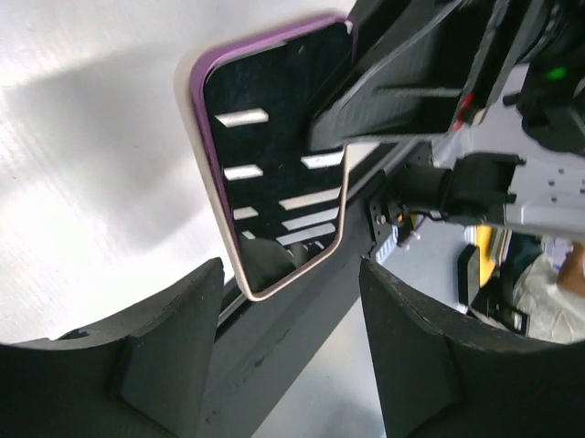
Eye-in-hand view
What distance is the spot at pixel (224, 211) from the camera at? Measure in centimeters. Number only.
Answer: 15.9
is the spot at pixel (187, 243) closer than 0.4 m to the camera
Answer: Yes.
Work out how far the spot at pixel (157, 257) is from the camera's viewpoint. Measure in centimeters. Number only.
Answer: 25.3
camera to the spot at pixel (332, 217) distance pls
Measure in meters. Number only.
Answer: 0.210
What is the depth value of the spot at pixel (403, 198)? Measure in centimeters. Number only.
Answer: 49.4
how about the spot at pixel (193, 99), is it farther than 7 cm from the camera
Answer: Yes.
